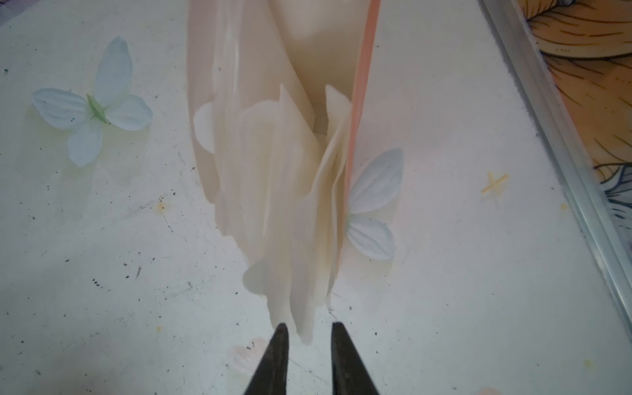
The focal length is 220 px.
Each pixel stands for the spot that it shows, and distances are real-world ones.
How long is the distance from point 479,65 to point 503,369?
0.759 ft

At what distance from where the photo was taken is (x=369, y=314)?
0.18m

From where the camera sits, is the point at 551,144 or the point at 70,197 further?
the point at 70,197

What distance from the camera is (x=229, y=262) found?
0.19 meters

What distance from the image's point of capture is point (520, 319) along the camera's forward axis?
0.583 ft

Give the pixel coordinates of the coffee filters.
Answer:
[284, 205]

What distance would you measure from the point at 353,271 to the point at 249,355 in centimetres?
11.3

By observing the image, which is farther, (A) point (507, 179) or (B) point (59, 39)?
(B) point (59, 39)

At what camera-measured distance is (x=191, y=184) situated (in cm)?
19.7

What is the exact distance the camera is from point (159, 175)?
20.0cm

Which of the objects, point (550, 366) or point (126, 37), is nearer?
point (550, 366)

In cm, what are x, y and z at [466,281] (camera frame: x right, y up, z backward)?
(12.8, -5.5, -18.1)

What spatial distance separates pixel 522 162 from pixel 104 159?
1.188 ft

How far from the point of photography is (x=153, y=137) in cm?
20.0

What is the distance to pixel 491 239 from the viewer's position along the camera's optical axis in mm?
180

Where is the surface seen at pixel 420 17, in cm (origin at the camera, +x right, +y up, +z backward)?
(9.2, 15.0, -18.4)

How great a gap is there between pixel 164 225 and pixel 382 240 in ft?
0.63

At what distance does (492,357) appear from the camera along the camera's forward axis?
17.9 centimetres
